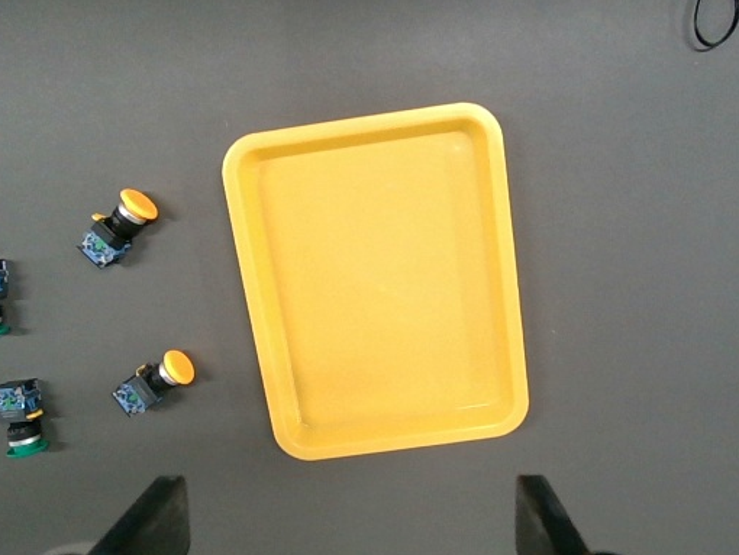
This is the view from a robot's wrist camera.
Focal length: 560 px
Where along the depth axis is the spot at <620, 416>, counting from the camera (millimetres)? Just the number.
590

please estimate depth for the spot at <68, 378>
[millimetres] Just the number.
603

At which pixel can you see a yellow tray, and how far away, in millimetres?
<377, 277>, 573 millimetres

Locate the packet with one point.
packet not found

